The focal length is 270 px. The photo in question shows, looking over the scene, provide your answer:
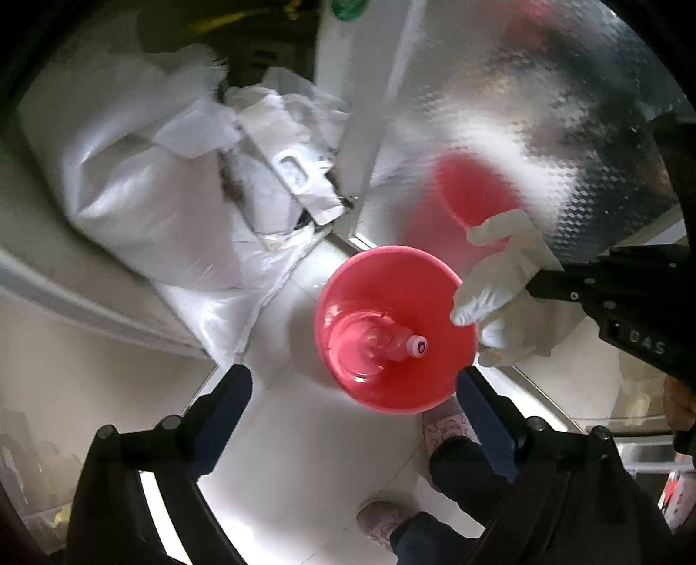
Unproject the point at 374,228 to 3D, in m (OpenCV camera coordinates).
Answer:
(0.041, -0.113, 0.452)

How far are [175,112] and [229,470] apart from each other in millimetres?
573

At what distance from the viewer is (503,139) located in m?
0.19

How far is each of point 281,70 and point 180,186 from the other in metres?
0.20

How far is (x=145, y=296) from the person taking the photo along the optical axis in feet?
0.92

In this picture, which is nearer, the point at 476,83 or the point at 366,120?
the point at 476,83

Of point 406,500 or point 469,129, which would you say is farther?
point 406,500

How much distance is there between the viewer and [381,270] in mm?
385

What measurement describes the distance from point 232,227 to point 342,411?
38.3 centimetres

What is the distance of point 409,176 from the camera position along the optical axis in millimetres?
308

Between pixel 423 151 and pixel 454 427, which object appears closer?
pixel 423 151

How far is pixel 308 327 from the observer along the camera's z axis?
0.51 metres

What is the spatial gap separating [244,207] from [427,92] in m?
0.31

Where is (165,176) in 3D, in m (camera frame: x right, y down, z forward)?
(-0.166, -0.105, 0.178)

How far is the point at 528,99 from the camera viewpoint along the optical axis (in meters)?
0.14

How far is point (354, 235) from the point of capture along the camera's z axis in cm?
50.9

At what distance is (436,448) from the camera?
435 mm

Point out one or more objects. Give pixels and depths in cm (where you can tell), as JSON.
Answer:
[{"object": "glove", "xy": [507, 287], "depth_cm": 13.8}, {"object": "clear plastic bottle", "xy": [394, 341]}, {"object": "frosted glass door", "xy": [522, 131]}]
